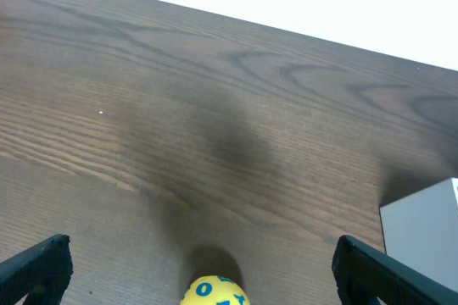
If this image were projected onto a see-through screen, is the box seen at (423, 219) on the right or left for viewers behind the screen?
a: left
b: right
a: left
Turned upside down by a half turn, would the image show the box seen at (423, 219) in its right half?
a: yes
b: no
b: no
